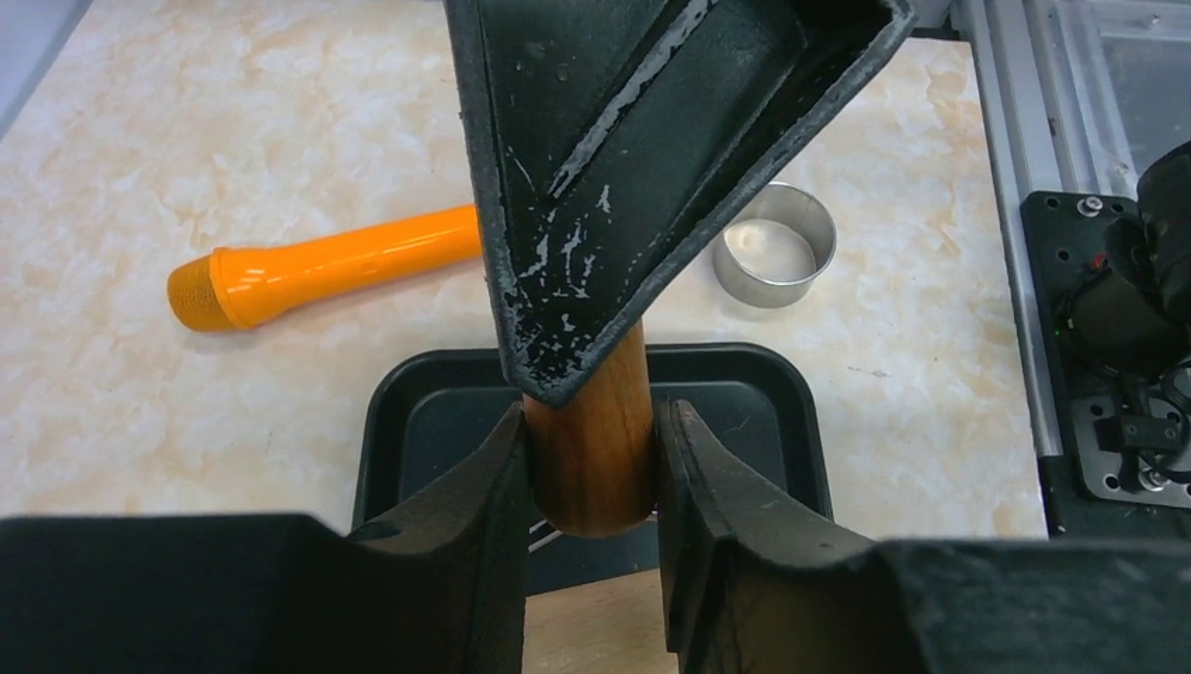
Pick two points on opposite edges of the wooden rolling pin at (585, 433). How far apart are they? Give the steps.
Physical span: about 2.5 cm
Edges: (531, 438), (651, 427)
Span in the image = sqrt((651 - 531)^2 + (438 - 427)^2) = 121 px
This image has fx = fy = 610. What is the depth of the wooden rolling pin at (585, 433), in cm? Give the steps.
Depth = focal length * physical span / span in the image = 610 * 2.5 / 121 = 12.6 cm
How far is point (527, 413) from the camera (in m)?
0.129
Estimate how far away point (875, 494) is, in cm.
33.1
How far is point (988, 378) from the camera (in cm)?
35.6
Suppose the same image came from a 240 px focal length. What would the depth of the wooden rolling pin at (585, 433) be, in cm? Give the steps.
Depth = focal length * physical span / span in the image = 240 * 2.5 / 121 = 5.0 cm
